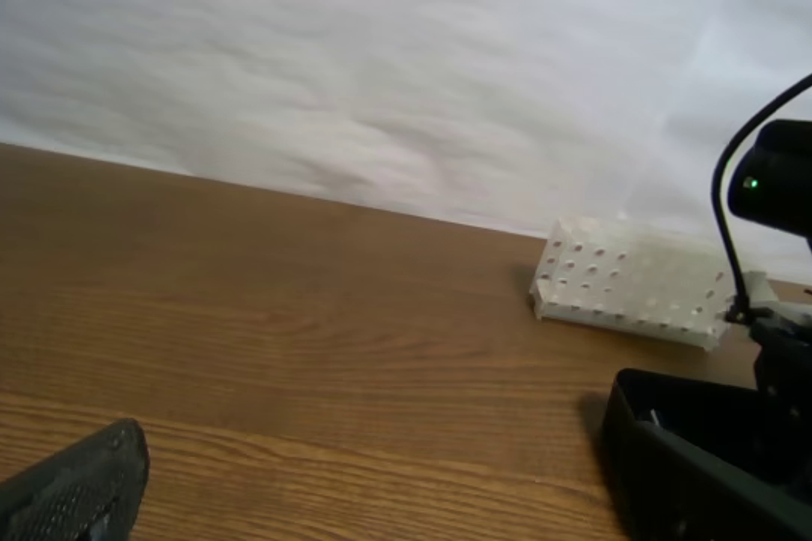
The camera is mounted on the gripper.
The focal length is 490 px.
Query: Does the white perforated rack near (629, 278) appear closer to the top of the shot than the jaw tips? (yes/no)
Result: Yes.
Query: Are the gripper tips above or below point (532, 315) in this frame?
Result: Below.
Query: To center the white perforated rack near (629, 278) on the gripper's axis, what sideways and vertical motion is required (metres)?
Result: 0.213 metres right / 0.138 metres down.
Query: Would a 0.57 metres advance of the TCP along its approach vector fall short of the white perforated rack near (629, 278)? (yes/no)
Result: No.
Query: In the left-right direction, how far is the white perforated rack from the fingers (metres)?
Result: 0.213 metres right.
